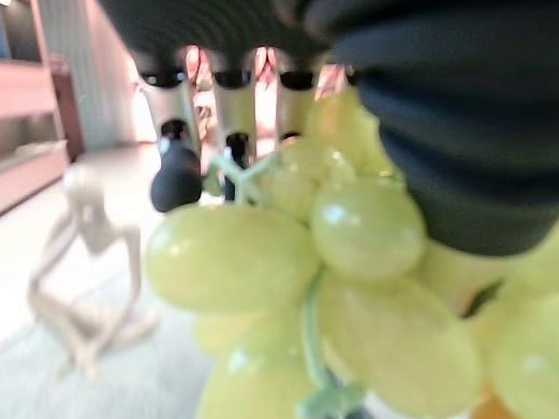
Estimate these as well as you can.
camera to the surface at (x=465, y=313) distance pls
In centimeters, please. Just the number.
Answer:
7.9
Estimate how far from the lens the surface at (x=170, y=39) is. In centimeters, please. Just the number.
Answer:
8.9
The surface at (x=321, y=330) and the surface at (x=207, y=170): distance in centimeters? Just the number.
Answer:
7.7
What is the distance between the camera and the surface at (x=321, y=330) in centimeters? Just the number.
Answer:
8.3
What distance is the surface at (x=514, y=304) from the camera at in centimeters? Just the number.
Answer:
8.1
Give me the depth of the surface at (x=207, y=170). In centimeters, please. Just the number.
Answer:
13.2
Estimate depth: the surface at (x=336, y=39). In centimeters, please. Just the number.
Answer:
6.2
